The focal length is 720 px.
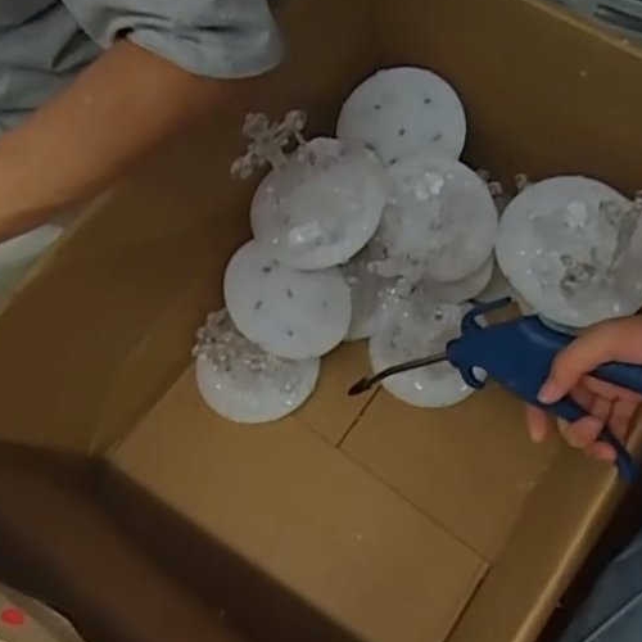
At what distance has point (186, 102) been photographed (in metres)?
0.432

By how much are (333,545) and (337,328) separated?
0.210m

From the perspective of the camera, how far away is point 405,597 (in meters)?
0.693

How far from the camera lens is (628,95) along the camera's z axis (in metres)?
0.607

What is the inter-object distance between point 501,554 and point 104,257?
18.13 inches

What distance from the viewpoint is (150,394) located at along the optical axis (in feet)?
2.489

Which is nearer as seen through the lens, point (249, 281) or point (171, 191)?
point (171, 191)

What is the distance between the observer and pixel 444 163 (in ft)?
2.198

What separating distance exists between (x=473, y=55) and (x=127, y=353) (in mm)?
437

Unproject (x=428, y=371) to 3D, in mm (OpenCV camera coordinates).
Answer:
(112, 51, 740)

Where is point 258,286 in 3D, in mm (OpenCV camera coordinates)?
(-59, -34, 702)

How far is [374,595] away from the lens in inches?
27.42

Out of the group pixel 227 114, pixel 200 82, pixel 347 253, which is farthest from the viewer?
pixel 347 253

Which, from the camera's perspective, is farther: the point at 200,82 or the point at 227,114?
the point at 227,114

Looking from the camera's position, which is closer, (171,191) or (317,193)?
(171,191)

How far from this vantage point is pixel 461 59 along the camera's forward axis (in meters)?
0.677

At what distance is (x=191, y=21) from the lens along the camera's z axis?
0.402m

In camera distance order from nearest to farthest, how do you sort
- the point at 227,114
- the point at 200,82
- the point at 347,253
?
the point at 200,82, the point at 227,114, the point at 347,253

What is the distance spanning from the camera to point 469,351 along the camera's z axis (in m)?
0.471

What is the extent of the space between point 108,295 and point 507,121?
0.430 metres

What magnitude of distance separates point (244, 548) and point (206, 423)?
0.131m

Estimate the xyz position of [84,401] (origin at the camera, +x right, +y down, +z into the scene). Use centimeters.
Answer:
(-22.0, 7.3, 69.1)

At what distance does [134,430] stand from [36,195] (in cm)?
37.5
